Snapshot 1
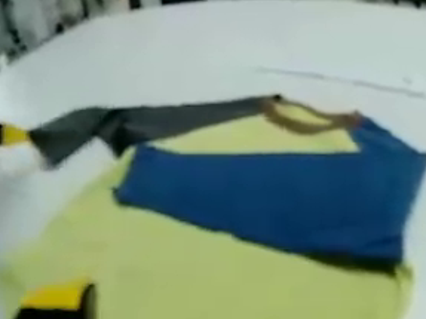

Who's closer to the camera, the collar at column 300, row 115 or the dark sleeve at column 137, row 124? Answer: collar
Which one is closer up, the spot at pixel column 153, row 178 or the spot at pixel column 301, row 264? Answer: spot at pixel column 301, row 264
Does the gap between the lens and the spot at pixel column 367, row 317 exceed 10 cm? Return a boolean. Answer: True
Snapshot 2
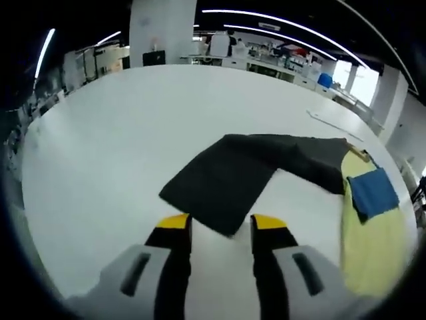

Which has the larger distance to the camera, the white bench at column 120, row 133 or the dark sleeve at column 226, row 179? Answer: white bench
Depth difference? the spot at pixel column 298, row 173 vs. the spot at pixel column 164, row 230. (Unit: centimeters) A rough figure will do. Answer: 10
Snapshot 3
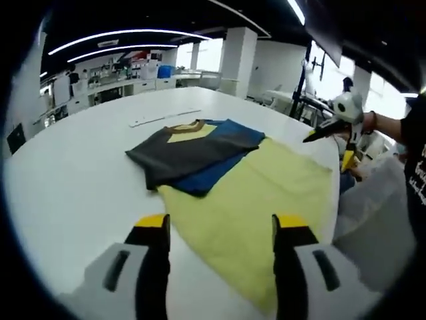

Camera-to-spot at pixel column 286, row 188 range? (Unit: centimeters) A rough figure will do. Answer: 26
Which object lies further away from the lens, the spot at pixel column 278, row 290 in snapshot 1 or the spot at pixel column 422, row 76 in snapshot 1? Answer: spot at pixel column 422, row 76 in snapshot 1
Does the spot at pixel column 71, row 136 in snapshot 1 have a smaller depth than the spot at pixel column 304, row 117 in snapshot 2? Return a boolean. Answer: False
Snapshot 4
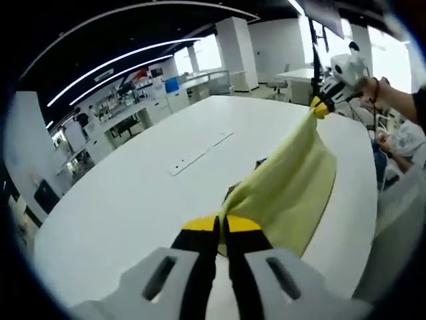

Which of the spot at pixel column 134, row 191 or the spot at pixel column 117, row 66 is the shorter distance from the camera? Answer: spot at pixel column 134, row 191
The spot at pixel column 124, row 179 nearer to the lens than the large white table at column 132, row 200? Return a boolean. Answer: False
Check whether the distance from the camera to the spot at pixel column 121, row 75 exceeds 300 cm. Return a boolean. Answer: True
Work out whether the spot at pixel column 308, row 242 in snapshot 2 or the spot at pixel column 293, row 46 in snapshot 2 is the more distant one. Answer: spot at pixel column 293, row 46 in snapshot 2
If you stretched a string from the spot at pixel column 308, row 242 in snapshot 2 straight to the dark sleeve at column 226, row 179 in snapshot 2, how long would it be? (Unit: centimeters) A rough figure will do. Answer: 13
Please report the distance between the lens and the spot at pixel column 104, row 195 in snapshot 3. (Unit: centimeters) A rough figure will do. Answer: 18
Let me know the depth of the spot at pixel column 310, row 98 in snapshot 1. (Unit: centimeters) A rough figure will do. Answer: 42
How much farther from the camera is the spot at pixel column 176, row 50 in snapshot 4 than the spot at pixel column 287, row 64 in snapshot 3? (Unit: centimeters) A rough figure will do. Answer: 170
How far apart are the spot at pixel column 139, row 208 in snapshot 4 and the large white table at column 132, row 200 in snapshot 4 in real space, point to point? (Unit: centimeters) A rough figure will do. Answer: 5
